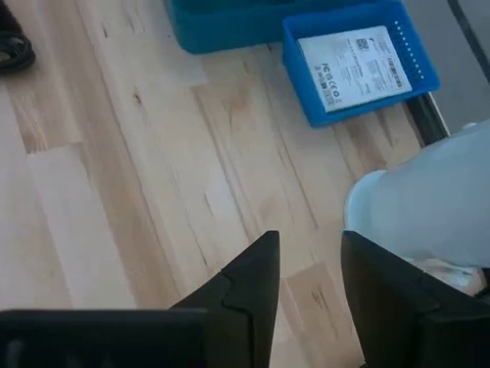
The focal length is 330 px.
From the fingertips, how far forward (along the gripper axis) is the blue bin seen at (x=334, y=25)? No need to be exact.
roughly 30 cm

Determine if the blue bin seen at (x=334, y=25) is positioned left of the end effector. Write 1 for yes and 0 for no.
0

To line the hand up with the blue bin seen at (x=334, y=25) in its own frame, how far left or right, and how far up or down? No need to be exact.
right by 5 cm; up by 9 cm

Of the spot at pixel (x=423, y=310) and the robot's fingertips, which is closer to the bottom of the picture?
the spot at pixel (x=423, y=310)

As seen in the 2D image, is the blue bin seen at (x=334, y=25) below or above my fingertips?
above

